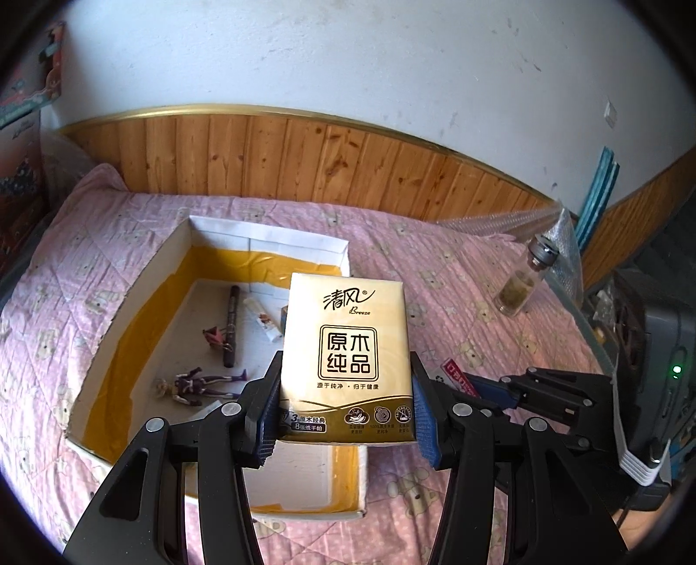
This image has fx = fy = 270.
* **the purple figurine at pixel [196, 385] distance to camera:** 10.1 inches
* **the black marker at pixel [231, 324] depth estimate:** 13.0 inches
* **the white cardboard box at pixel [270, 233]–the purple figurine at pixel [196, 385] distance:** 8.1 inches
